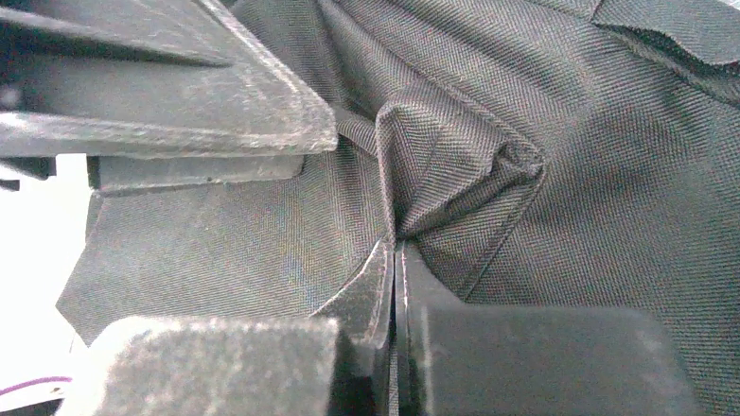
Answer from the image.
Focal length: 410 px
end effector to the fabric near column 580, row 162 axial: 0.01 meters
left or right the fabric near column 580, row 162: right
